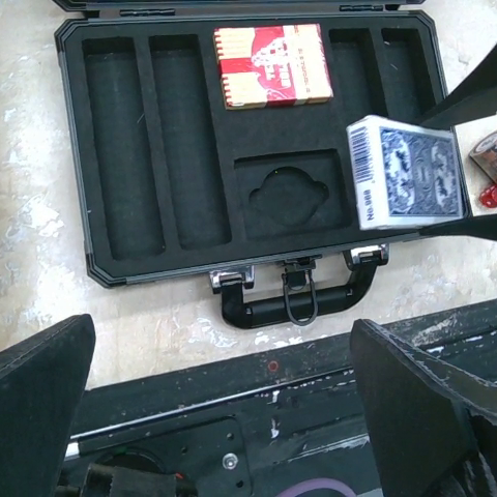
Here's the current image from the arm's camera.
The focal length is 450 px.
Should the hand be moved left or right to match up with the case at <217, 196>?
left

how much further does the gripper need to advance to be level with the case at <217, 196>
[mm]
200 mm

